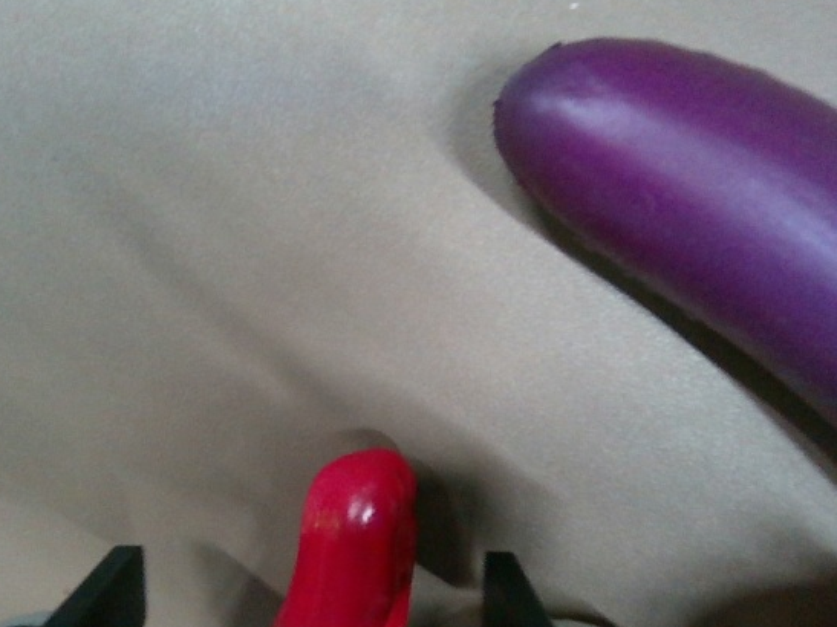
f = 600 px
From the lens, the purple eggplant at pixel [686, 164] is about four inches away.
In the tool frame, the up-or-down offset from the tool line to the purple eggplant at pixel [686, 164] is four inches up.
Relative to the gripper, the purple eggplant at pixel [686, 164] is on the right.
